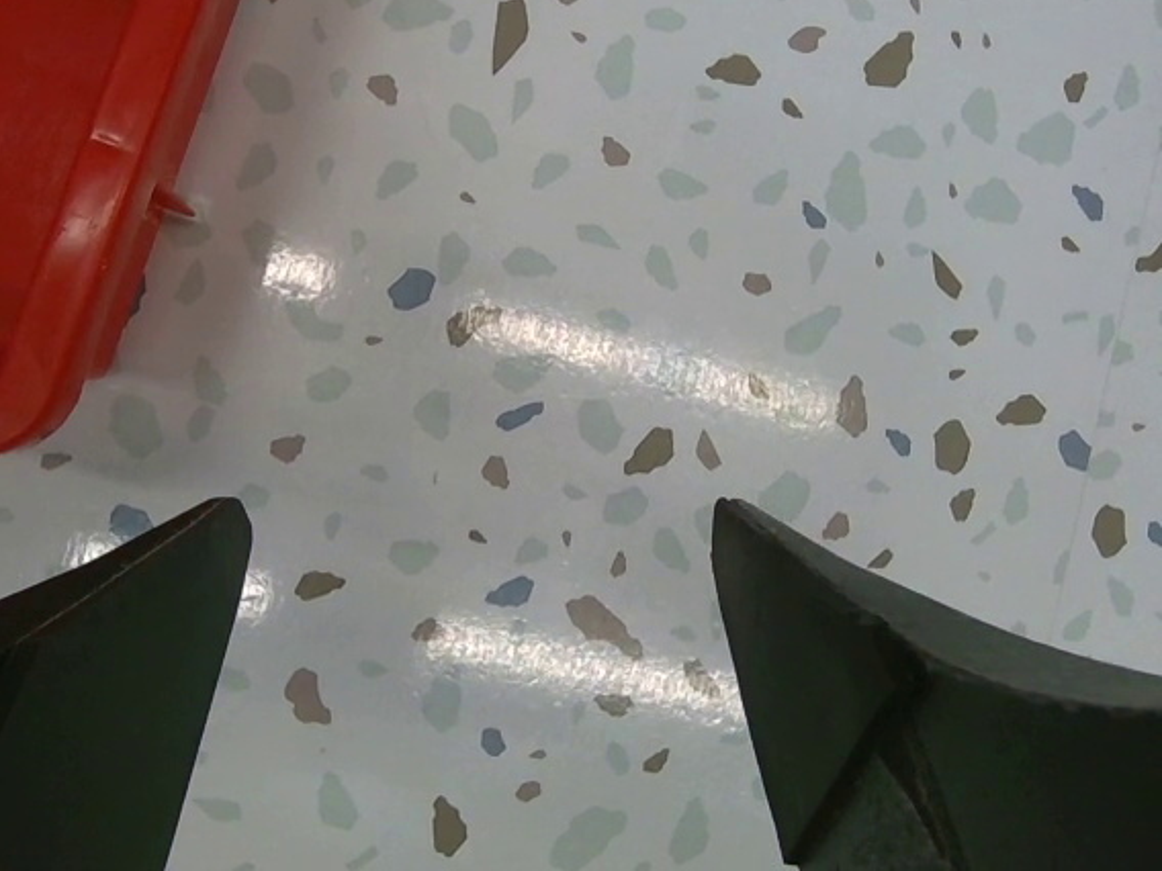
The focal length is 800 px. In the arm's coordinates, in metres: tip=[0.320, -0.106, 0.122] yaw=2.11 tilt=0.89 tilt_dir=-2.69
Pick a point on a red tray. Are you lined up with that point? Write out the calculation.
Red tray: pixel (31, 84)
Spot straight below the gripper: (452, 475)
Error right in the image: about -0.129 m
Error up in the image: about 0.118 m
Image right, in the arm's axes = (cos(yaw), sin(yaw)) = (cos(2.11), sin(2.11)) = (-0.513, 0.858)
Image up, in the arm's axes = (-sin(yaw), cos(yaw)) = (-0.858, -0.513)
Move = error right * image right + error up * image up = -0.129 * (-0.513, 0.858) + 0.118 * (-0.858, -0.513) = (-0.035, -0.171) m
Goal = tip + move = (0.320, -0.106) + (-0.035, -0.171) = (0.285, -0.277) m
Distance to move = sqrt((-0.035)^2 + (-0.171)^2) = 0.175 m
Lined up (within 0.02 m)? 0.175 >= 0.02, so no
